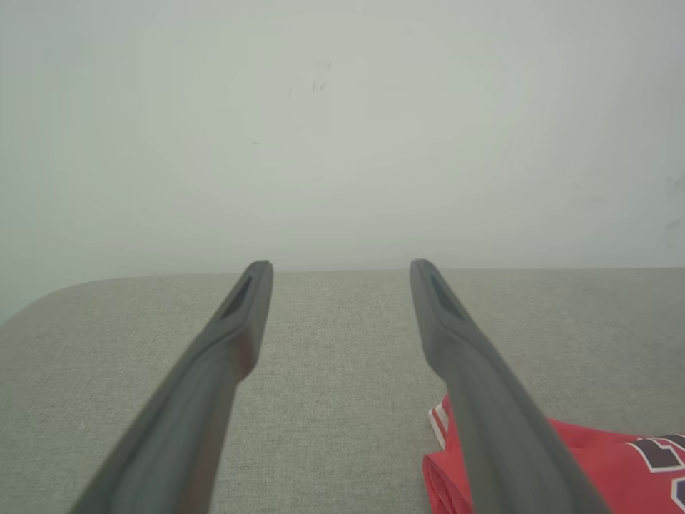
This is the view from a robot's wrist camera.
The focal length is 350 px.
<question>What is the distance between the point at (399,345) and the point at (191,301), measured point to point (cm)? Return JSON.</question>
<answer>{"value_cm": 26.6}</answer>
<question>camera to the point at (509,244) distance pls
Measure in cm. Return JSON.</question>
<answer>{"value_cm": 70.5}</answer>
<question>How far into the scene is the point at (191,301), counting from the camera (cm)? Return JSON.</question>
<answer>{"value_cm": 44.8}</answer>
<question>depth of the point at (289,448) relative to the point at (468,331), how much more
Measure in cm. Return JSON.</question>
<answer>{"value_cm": 18.2}</answer>
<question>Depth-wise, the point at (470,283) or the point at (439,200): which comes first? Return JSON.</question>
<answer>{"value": "point at (470,283)"}</answer>
